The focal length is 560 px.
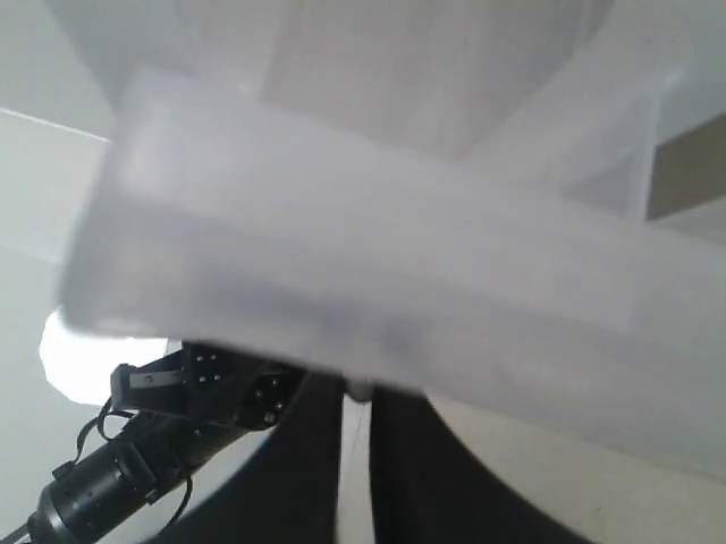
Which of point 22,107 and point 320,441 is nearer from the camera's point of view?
point 320,441

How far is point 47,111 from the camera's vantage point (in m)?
0.911

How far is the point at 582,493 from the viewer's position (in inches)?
12.75

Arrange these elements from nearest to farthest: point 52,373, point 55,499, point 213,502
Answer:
1. point 213,502
2. point 55,499
3. point 52,373

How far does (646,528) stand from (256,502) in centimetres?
27.3

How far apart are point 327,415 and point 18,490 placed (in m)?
0.923

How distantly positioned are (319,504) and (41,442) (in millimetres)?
922

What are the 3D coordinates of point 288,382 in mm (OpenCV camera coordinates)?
(-43, 80, 332)

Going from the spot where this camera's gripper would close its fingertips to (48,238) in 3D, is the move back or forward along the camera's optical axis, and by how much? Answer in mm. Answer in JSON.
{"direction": "forward", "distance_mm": 782}

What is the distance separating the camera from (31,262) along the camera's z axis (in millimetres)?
888

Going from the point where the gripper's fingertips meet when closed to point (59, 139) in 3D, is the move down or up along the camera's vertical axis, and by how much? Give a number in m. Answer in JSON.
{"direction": "up", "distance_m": 0.213}

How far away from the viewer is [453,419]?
54.1 centimetres

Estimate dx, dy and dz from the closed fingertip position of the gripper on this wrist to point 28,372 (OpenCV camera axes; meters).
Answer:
(-0.496, 0.155, 0.725)

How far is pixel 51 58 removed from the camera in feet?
2.454

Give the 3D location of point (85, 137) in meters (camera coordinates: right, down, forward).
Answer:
(-0.466, -0.186, 0.954)

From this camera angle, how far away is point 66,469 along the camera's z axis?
0.419 meters

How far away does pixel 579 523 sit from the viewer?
320mm

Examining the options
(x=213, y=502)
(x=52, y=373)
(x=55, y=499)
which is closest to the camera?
(x=213, y=502)

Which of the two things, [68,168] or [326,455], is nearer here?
[326,455]

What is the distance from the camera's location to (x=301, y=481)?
7.2 cm

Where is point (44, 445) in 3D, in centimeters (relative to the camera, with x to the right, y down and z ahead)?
(-46.1, 29.0, 82.4)

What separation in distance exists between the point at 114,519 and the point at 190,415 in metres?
0.163

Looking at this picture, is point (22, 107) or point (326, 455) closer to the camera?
point (326, 455)

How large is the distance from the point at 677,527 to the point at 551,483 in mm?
107

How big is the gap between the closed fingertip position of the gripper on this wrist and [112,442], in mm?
375

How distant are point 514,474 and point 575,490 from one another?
2.96 inches

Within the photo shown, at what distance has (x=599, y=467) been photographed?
316 mm
